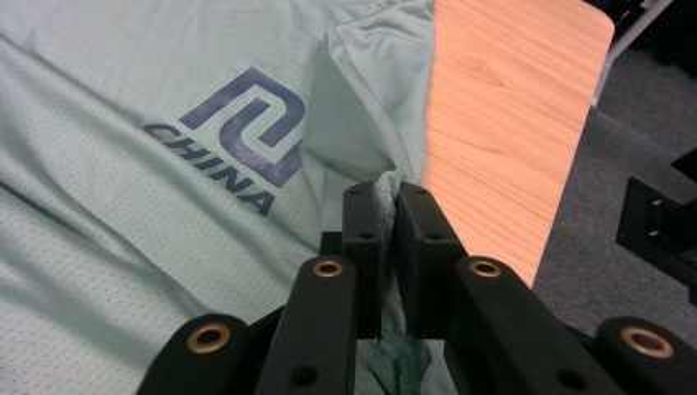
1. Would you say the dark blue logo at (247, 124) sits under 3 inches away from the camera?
No
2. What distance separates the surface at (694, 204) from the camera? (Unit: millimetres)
1022 millimetres
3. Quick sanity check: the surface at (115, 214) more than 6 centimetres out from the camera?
Yes
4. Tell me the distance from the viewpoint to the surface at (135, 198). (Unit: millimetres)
158 millimetres
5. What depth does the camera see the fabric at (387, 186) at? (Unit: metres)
0.113 metres
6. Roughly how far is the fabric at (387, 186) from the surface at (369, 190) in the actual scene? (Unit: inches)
0.3 inches
